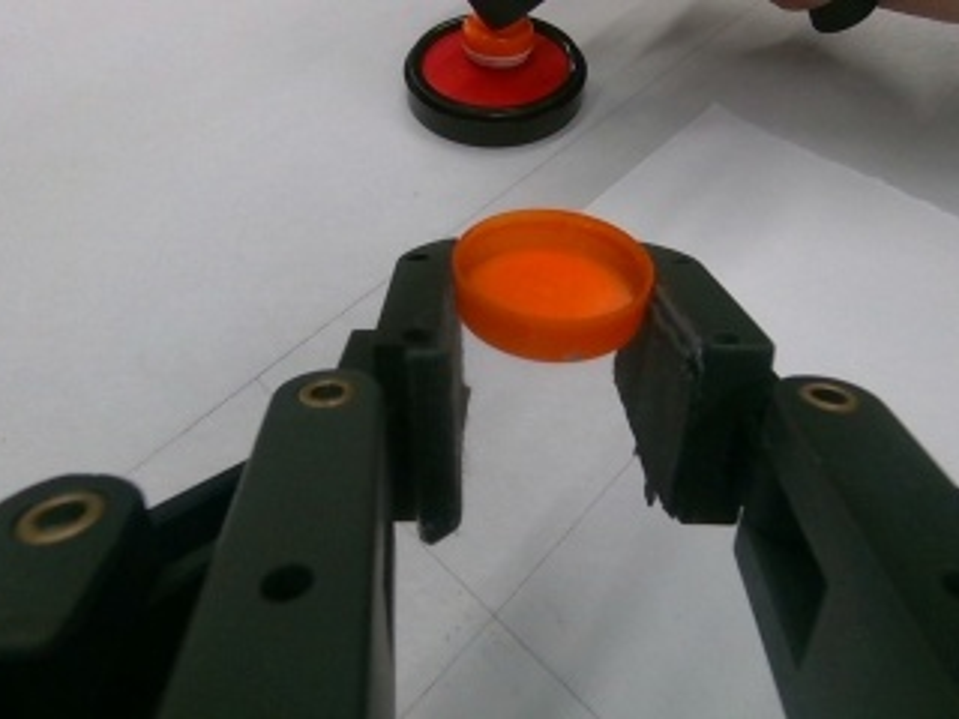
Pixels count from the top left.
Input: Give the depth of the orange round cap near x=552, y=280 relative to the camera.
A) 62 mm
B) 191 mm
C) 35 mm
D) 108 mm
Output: D) 108 mm
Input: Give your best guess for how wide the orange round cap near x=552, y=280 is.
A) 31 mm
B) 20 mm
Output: A) 31 mm
